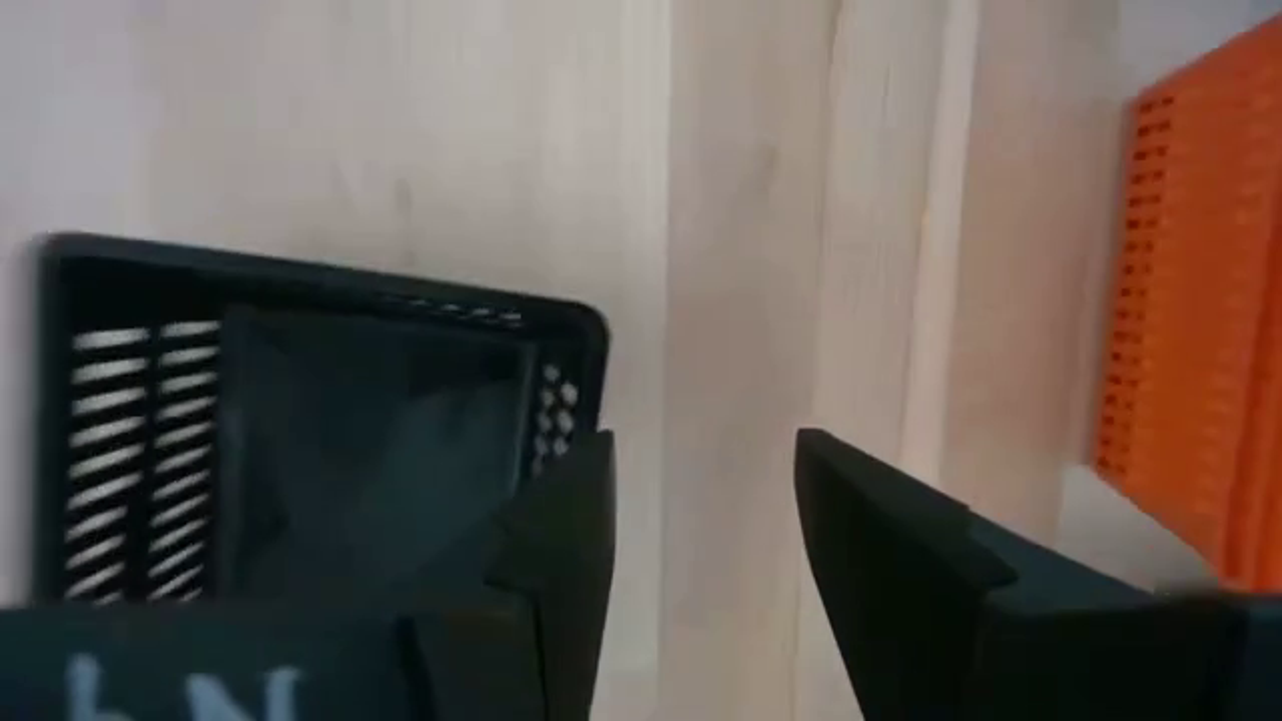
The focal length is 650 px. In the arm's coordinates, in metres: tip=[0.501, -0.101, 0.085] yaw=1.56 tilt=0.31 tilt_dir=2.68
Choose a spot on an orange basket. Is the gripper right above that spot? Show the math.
Orange basket: pixel (1190, 409)
Going straight down, the gripper lands at: (635, 398)
Error right in the picture ≈ 0.155 m
Error up in the picture ≈ -0.001 m
Picture right, in the arm's axes = (cos(yaw), sin(yaw)) = (cos(1.56), sin(1.56)) = (0.011, 1.000)
Picture up, in the arm's axes = (-sin(yaw), cos(yaw)) = (-1.000, 0.011)
Move = error right × picture right + error up × picture up = 0.155 × (0.011, 1.000) + (-0.001) × (-1.000, 0.011) = (0.003, 0.155) m
New position = tip + move = (0.501, -0.101) + (0.003, 0.155) = (0.504, 0.054) m
Distance to move = √(0.003² + 0.155²) = 0.155 m
Lined up (within 0.02 m)? 0.155 ≥ 0.02, so no
